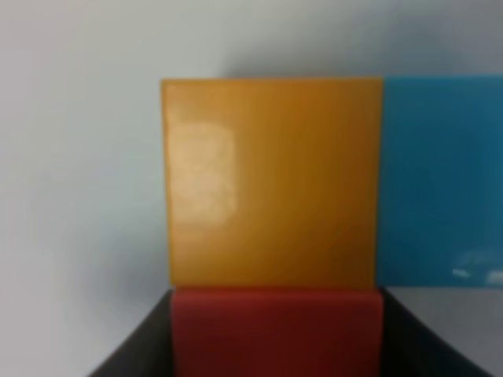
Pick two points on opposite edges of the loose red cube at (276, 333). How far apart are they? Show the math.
True size ~ 4.8 cm
Opposite edges: (172, 333), (381, 333)
Apparent size = 381 - 172 = 209 px
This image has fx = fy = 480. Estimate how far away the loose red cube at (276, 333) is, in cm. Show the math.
Distance = focal length * true size / apparent size = 480 * 4.8 / 209 = 11.0 cm
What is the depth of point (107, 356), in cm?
8.7
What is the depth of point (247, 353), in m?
0.11
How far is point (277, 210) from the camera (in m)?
0.11
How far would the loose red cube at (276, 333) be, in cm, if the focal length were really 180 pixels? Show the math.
Distance = focal length * true size / apparent size = 180 * 4.8 / 209 = 4.1 cm
